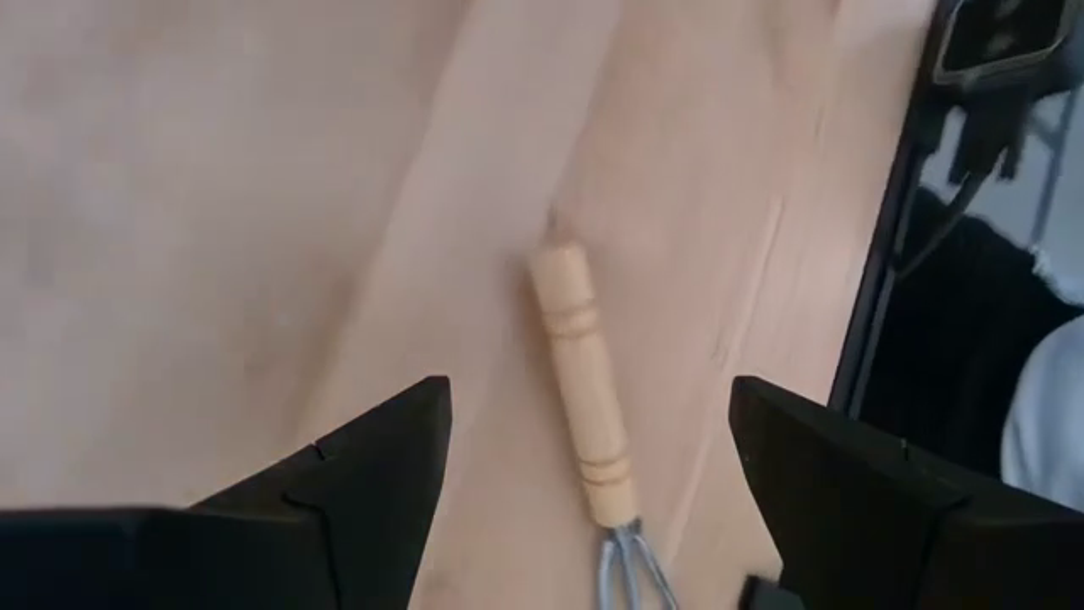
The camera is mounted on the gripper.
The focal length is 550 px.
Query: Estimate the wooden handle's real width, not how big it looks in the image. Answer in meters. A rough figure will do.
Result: 0.02 meters
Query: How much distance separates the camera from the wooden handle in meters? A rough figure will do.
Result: 0.17 meters
